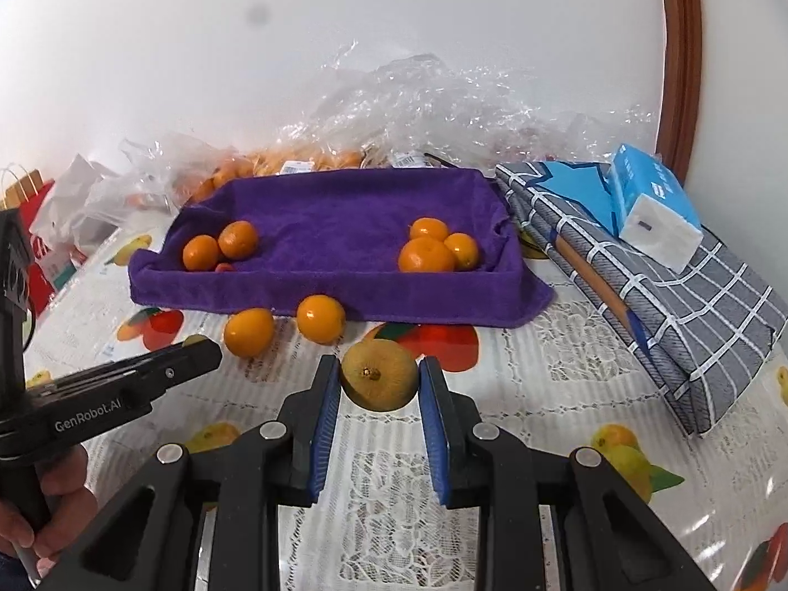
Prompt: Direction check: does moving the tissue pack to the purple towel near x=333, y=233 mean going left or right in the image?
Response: left

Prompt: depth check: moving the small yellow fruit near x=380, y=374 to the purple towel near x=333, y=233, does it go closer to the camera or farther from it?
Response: farther

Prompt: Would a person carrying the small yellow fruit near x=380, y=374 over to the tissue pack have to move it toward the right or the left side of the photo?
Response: right

